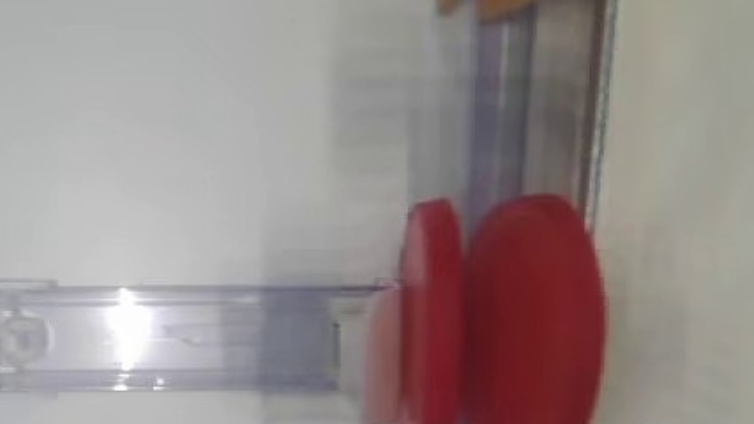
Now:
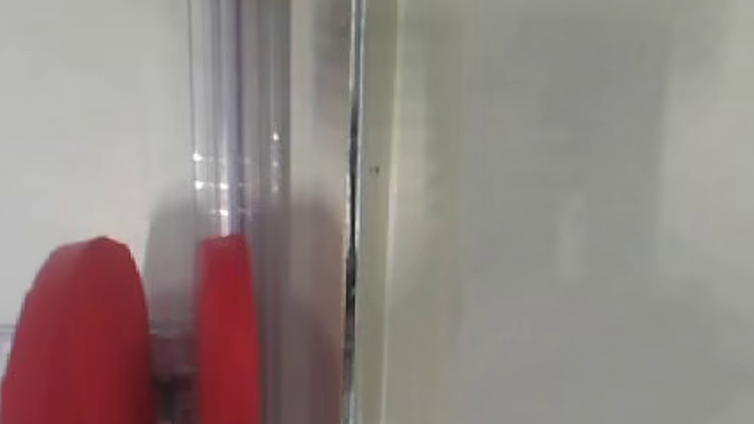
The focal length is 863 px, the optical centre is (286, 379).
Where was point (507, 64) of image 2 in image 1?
[683, 78]
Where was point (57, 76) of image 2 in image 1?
[349, 93]
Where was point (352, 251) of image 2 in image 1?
hidden
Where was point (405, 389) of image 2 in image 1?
hidden
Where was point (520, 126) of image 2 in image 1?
[691, 123]
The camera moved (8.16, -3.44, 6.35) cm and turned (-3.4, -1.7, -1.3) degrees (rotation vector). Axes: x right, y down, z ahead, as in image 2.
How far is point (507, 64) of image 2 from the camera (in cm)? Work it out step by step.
Same point in image 1: (683, 78)
Lens distortion: small
Without the rotation = (683, 78) rotated by (3.4, 1.7, 1.3) degrees = (732, 24)
Parallax in x = 732 - 507 = 225 px
Pixels from centre = 732 - 286 = 446 px
Depth = (focal length * move right - pixels from centre * move ahead) / parallax = (863 * 8.16 - 446 * 6.35) / 225 = (7042.08 - 2832.1) / 225 = 4209.98 / 225 = 18.7 cm
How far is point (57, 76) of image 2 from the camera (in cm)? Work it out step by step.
Same point in image 1: (349, 93)
Lens distortion: small
Without the rotation = (349, 93) rotated by (3.4, 1.7, 1.3) degrees = (384, 36)
Parallax in x = 384 - 57 = 327 px
Pixels from centre = 384 - 286 = 98 px
Depth = (focal length * move right - pixels from centre * move ahead) / parallax = (863 * 8.16 - 98 * 6.35) / 327 = (7042.08 - 622.3) / 327 = 6419.78 / 327 = 19.6 cm
